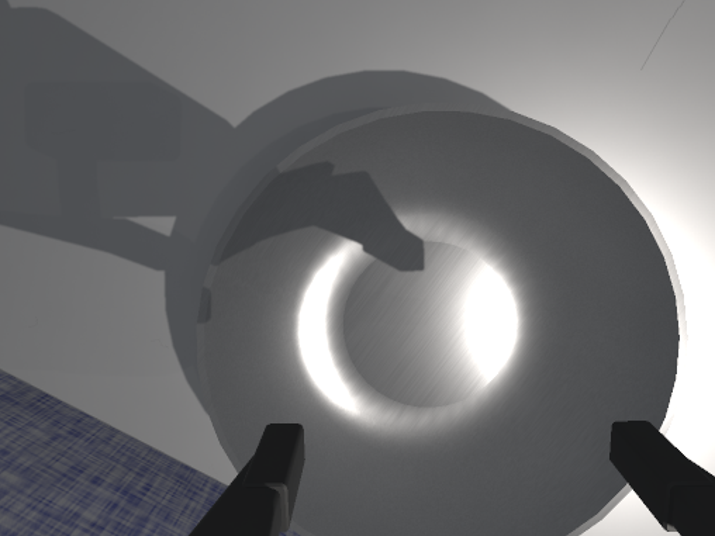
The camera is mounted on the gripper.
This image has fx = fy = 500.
How far does the point at column 345, row 272 lie from the point of view of this shot, in meters? Round it.

0.22

For this image, determine the depth of the point at column 677, row 6. Measure in meters. Round it.

0.20

Which of these is closer to the viewer: the point at column 168, row 517 or the bowl at column 442, row 335?

bowl at column 442, row 335

How far are the point at column 23, row 107 and the bowl at column 442, row 335 from each other, in meters? Round it.

0.21

0.4 m: is the point at column 628, row 366 farther than that from the camera? Yes or no?

no

how far apart the point at column 89, row 370 and the point at column 434, row 445
Measure in meters. Round it.

0.16

At what distance from the camera does the point at column 434, row 445 appear, in meters? Round it.

0.23

Is the point at column 23, row 107 at less than 0.1 m from the camera? Yes or no?

no

